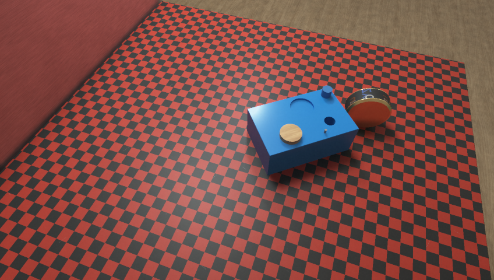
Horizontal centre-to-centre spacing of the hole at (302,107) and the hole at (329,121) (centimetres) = 5.8
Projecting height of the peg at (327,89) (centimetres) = 1.6
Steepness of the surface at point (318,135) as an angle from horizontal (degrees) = 0
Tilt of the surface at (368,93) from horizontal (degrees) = 16
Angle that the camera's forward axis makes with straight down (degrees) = 36
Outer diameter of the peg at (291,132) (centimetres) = 3.9
